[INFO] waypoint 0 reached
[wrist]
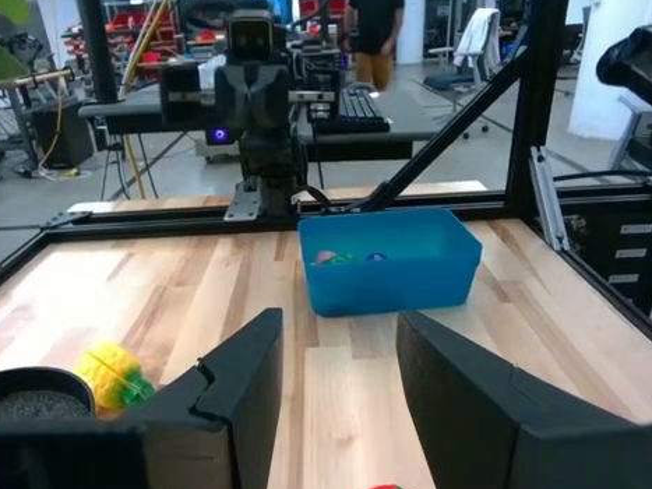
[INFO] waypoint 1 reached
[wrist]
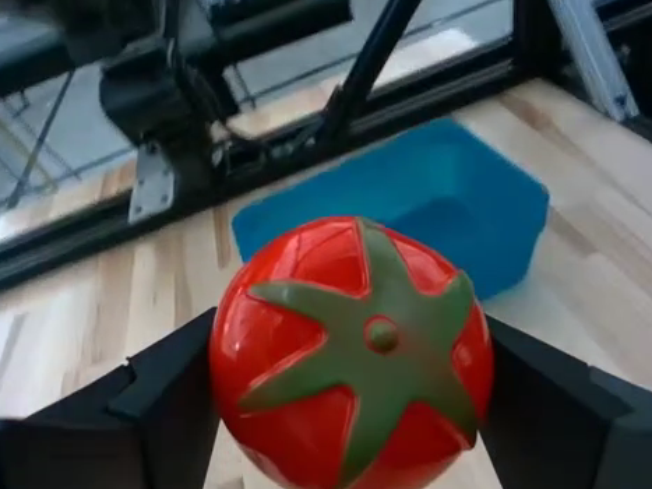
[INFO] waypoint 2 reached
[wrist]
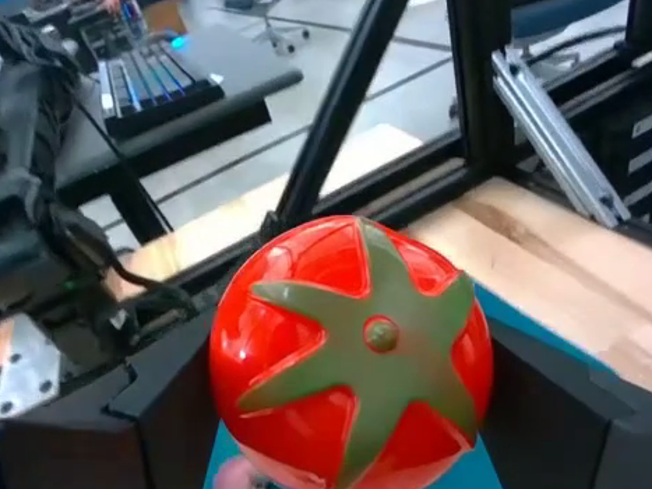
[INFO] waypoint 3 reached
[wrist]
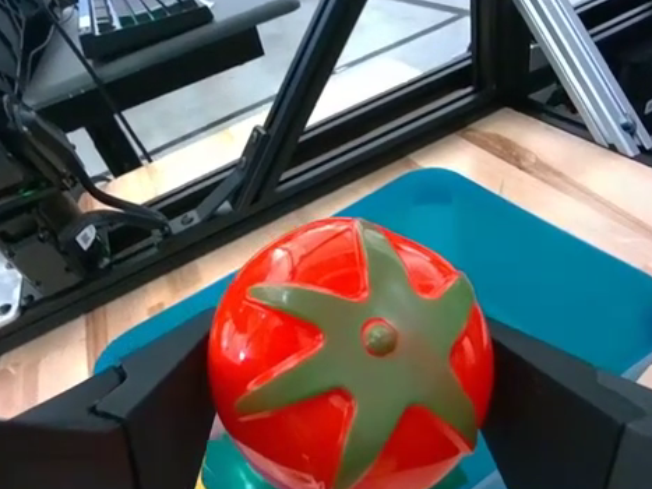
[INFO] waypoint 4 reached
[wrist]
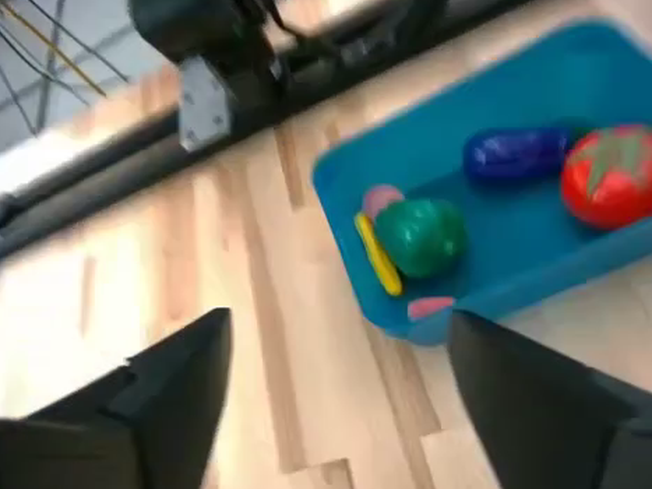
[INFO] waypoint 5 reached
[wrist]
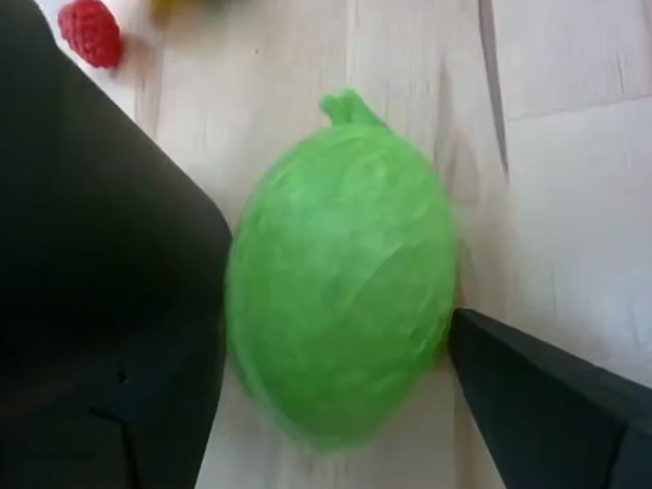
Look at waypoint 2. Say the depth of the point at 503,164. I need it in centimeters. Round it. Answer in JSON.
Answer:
{"estimate_cm": 46}
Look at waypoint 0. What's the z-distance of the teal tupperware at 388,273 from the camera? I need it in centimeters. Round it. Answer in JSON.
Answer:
{"estimate_cm": 54}
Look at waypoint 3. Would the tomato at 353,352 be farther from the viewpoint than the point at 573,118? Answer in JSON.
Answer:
{"estimate": false}
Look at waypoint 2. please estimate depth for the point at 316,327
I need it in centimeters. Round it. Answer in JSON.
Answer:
{"estimate_cm": 8}
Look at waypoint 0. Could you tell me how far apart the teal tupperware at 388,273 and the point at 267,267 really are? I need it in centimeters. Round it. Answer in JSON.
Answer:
{"estimate_cm": 24}
